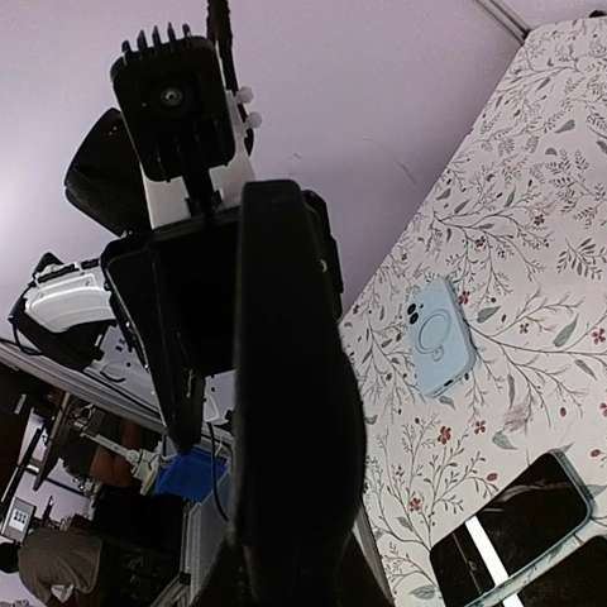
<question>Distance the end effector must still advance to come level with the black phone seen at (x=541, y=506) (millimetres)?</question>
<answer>108 mm</answer>
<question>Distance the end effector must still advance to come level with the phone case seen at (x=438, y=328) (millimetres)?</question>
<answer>357 mm</answer>
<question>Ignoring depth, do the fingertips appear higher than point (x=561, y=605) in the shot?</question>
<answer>yes</answer>
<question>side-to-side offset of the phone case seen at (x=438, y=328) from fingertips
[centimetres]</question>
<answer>17.9 cm to the right</answer>
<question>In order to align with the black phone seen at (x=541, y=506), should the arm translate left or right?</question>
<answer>right</answer>
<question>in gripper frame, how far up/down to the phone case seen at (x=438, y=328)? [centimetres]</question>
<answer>14.4 cm down</answer>
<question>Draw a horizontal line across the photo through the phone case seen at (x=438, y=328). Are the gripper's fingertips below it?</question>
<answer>yes</answer>
